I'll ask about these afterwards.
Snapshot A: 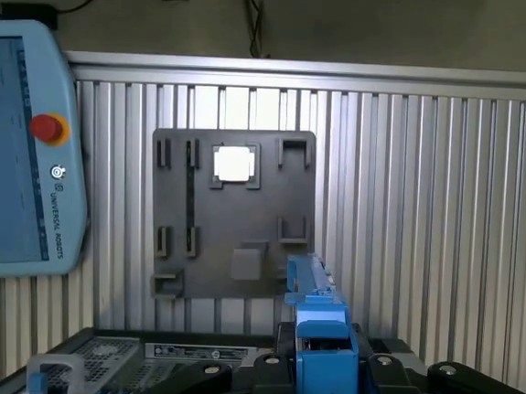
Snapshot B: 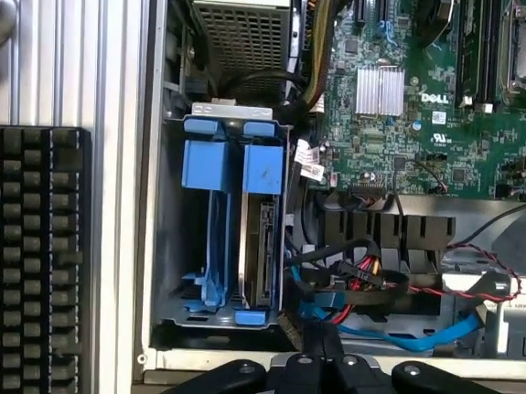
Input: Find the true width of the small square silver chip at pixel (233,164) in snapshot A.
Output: 4.9 cm
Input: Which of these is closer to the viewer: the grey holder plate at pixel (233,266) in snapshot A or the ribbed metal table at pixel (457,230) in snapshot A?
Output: The grey holder plate
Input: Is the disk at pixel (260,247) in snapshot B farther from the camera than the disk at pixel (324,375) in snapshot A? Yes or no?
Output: Yes
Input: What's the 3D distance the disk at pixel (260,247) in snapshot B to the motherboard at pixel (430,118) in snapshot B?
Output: 23.3 cm
